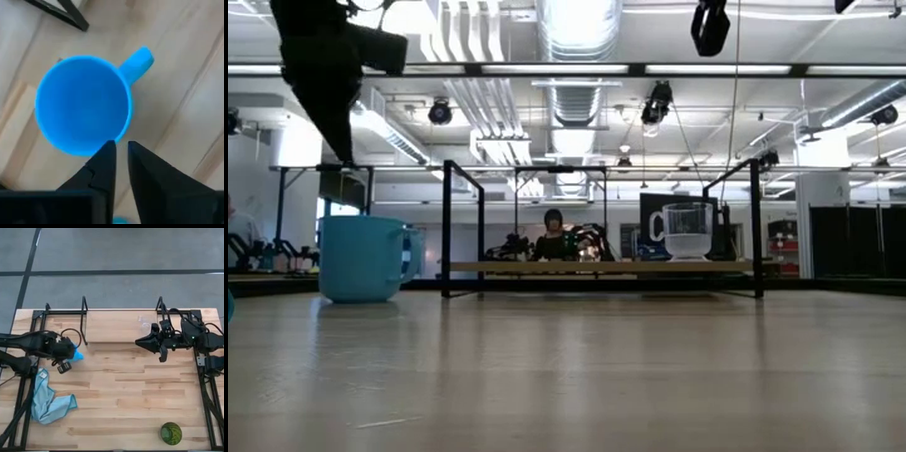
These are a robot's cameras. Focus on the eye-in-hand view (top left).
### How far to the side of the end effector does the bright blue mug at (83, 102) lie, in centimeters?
left by 3.1 cm

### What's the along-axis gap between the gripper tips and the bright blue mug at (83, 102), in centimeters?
approximately 10.6 cm

